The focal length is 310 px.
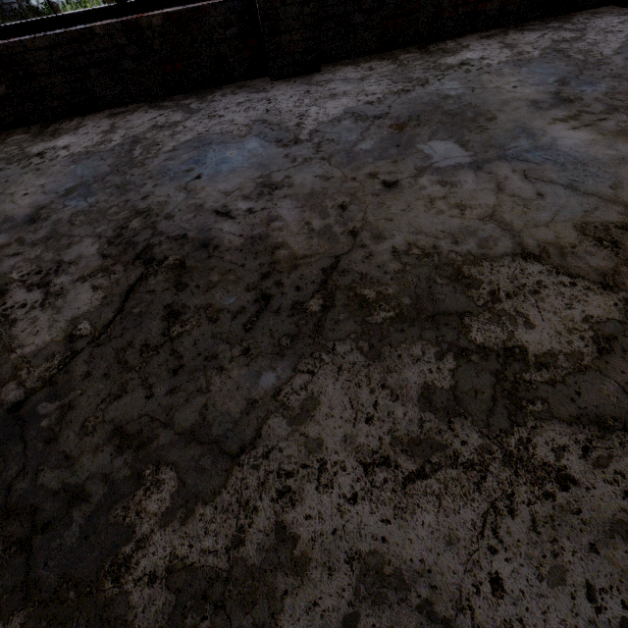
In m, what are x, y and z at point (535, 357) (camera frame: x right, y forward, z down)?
(0.97, 1.38, 0.19)

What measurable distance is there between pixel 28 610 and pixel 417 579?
4.23 ft

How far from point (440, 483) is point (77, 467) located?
145 cm

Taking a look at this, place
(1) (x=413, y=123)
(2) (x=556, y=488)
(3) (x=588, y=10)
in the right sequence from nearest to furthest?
(2) (x=556, y=488) < (1) (x=413, y=123) < (3) (x=588, y=10)

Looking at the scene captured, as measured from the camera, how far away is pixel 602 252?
5.54 feet

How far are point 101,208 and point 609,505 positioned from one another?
3.32 metres

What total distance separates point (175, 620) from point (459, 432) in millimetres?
1159

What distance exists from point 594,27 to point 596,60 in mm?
1041

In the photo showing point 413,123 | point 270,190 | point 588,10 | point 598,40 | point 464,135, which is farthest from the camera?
point 588,10

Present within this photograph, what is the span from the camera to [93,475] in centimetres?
128

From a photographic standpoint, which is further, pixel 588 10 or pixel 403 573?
pixel 588 10

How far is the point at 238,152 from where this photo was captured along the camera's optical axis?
274 centimetres

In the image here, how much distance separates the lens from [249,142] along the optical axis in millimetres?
2828

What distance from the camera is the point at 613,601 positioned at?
923mm

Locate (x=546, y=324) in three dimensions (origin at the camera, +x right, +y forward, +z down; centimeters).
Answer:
(109, 147, 5)

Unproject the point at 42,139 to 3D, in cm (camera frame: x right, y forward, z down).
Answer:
(-288, 334, -185)

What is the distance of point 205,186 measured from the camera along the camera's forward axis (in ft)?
8.11

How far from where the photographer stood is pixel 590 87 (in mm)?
2787

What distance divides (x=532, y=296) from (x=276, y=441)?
4.64 feet

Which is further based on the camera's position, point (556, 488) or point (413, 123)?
point (413, 123)

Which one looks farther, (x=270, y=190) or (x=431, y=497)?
(x=270, y=190)

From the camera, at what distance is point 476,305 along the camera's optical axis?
1.57 m

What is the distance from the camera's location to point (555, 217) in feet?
6.17
